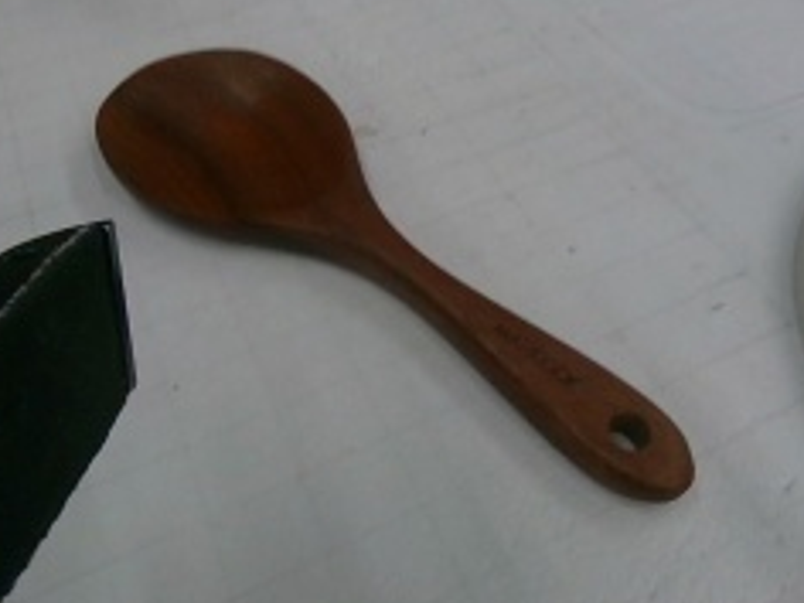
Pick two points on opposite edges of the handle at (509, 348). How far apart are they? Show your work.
True span ≈ 11.2 cm
Edges: (348, 219), (685, 490)
Span in pixels = sqrt((685 - 348)^2 + (490 - 219)^2) = 432 px
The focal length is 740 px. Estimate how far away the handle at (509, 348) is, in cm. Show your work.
Depth = focal length * true span / span in pixels = 740 * 11.2 / 432 = 19.2 cm
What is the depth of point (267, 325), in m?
0.208
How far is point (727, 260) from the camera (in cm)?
22.4
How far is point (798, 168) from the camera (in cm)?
24.9
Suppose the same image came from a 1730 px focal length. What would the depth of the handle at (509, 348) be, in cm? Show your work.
Depth = focal length * true span / span in pixels = 1730 * 11.2 / 432 = 44.9 cm
